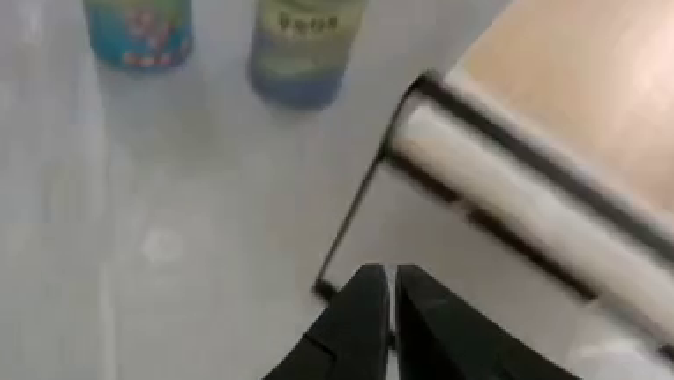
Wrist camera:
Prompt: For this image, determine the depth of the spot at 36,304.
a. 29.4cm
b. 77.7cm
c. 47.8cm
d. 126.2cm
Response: a

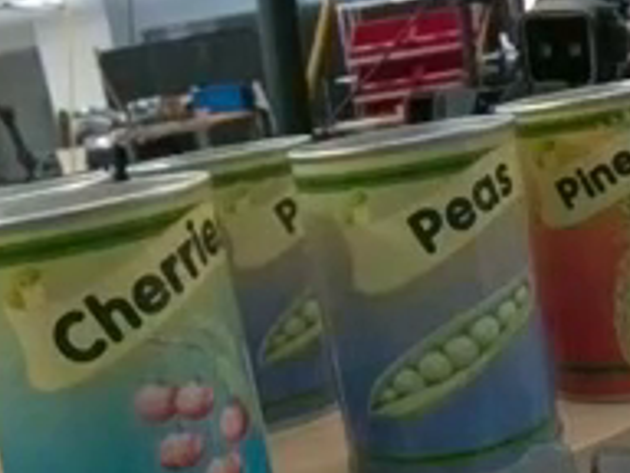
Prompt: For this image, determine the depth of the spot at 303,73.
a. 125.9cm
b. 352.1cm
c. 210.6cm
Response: a

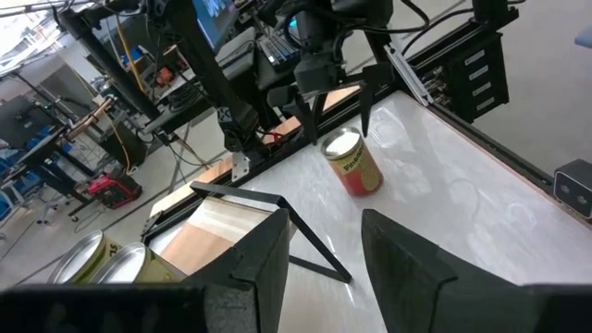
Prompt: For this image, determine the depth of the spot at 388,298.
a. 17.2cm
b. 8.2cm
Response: b

